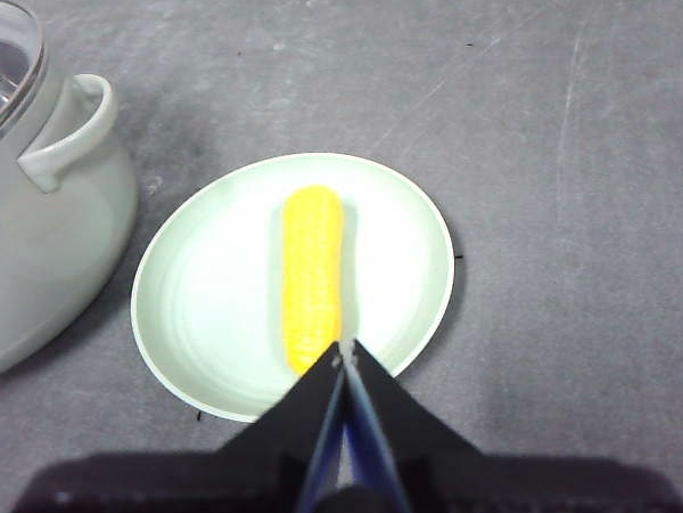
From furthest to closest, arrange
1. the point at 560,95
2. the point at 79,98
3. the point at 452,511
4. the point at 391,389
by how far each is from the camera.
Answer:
the point at 560,95 → the point at 79,98 → the point at 391,389 → the point at 452,511

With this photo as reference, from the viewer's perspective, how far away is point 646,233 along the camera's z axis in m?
0.33

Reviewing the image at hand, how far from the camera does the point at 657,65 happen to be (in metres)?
0.43

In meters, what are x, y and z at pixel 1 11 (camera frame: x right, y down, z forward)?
(-0.220, -0.158, 0.332)

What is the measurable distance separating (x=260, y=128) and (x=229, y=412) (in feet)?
0.87

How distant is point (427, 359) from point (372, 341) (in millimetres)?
33

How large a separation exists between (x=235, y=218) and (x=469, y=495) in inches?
13.29

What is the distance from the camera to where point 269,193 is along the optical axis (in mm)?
380

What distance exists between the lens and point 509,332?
0.989 feet

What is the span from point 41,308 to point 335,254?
172mm

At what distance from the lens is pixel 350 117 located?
441 millimetres

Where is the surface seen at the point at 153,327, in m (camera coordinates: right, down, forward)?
(-0.115, 0.044, 0.316)

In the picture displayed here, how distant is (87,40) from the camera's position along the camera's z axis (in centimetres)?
58.6

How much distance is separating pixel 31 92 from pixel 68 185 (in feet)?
0.17

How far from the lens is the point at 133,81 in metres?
0.52

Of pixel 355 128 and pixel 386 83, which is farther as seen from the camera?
pixel 386 83

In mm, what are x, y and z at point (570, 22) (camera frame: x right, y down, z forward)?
(214, -219, 480)

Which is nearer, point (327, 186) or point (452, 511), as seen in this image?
point (452, 511)

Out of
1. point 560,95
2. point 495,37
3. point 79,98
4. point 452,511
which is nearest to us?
point 452,511

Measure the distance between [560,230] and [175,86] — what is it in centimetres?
38.0

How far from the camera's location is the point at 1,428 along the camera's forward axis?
0.31 meters

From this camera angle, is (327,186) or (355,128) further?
(355,128)

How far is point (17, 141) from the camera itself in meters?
0.26
